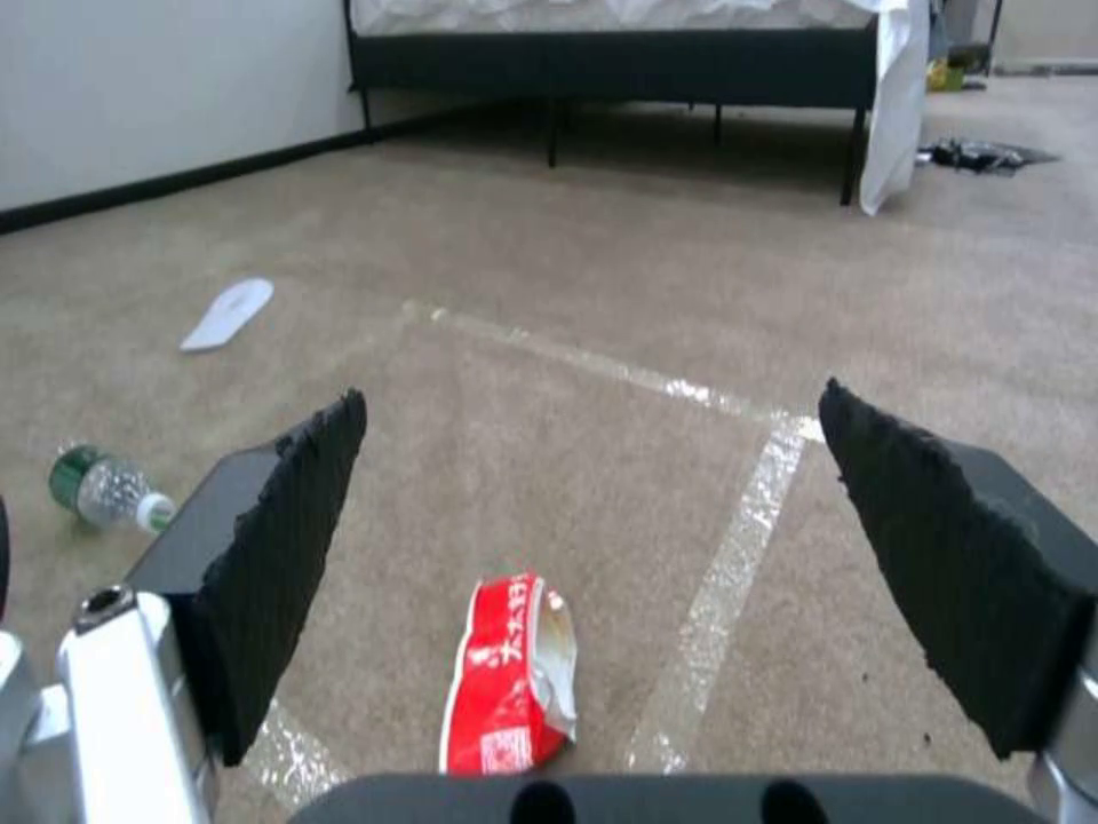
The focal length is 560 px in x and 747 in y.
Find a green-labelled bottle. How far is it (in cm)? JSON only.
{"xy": [104, 488], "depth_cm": 62.6}
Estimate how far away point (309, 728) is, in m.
0.453
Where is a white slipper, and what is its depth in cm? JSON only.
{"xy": [228, 311], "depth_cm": 110.6}
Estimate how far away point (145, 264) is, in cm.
136.2
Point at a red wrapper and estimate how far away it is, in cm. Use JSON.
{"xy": [510, 676], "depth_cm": 44.3}
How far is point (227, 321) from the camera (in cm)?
106.9
